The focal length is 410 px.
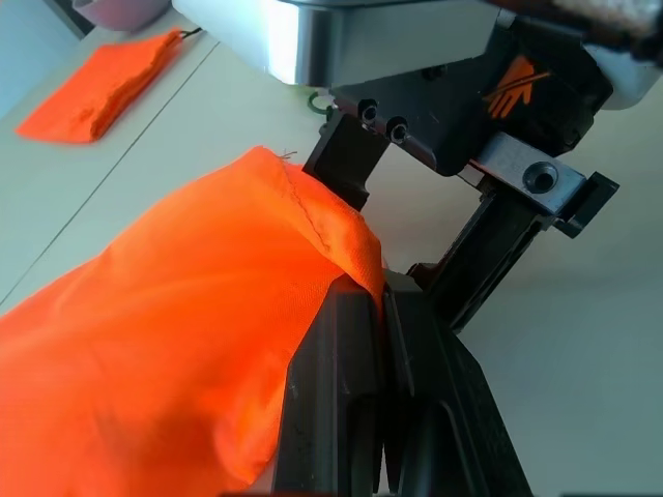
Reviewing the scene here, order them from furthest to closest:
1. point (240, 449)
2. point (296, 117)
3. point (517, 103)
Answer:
point (296, 117), point (240, 449), point (517, 103)

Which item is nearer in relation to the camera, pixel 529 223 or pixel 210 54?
pixel 529 223

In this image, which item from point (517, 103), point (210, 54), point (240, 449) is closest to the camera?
point (517, 103)

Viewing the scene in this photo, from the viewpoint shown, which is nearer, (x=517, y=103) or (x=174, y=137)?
(x=517, y=103)

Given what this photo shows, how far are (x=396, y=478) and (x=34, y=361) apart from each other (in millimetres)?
191

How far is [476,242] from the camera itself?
0.338 feet

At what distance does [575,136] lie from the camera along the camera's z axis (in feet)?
0.31

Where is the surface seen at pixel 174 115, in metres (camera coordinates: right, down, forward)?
(-0.127, -0.112, 0.332)

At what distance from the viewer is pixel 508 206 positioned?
9.8cm

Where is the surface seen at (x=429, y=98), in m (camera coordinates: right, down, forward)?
(0.023, -0.035, 0.093)

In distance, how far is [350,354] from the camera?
66mm

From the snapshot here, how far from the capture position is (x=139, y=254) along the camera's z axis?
0.584 feet

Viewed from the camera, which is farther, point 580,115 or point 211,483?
point 211,483

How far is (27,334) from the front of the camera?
19.9 centimetres

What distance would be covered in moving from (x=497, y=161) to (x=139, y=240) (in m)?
0.15

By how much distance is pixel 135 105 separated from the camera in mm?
380

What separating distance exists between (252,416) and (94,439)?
7.5 cm

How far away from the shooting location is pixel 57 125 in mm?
421

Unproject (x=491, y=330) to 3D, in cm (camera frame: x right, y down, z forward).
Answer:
(5.2, 2.6, 13.2)

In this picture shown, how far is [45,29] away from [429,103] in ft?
3.52

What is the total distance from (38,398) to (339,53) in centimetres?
19.9

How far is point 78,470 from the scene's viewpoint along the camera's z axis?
0.512 feet
